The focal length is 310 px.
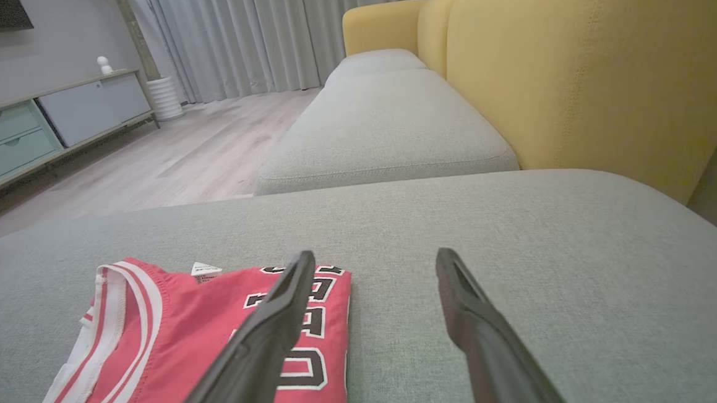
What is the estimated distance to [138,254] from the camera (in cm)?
35.6

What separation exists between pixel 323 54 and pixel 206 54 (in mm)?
1263

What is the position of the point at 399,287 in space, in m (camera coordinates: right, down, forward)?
(0.035, 0.074, 0.256)

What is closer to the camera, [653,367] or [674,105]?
[653,367]

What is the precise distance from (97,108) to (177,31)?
1.643 metres

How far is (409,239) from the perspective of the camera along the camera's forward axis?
1.022 feet

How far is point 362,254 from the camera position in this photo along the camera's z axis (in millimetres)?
297

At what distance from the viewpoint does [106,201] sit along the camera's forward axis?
1.534m

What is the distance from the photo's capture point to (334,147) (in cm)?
67.4

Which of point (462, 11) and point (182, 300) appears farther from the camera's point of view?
point (462, 11)

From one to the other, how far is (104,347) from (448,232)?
311mm

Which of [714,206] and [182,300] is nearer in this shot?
[182,300]

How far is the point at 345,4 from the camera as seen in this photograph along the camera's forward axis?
10.661 feet

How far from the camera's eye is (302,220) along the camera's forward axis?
0.375 metres

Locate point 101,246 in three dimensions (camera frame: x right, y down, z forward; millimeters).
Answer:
(-331, 58, 392)

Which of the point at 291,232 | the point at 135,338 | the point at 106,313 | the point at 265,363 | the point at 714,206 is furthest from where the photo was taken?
the point at 714,206

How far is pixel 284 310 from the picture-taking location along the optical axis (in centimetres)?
7.9

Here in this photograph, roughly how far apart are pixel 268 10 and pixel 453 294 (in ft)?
12.709

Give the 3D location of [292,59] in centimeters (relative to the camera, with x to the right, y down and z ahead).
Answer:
(-70.4, -152.4, 349.7)

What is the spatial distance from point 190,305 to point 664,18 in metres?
0.670

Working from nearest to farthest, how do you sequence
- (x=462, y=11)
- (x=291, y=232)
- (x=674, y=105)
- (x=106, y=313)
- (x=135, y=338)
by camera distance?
(x=135, y=338) < (x=106, y=313) < (x=291, y=232) < (x=674, y=105) < (x=462, y=11)

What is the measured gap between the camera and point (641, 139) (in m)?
0.489

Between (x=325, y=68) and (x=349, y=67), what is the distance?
5.824ft
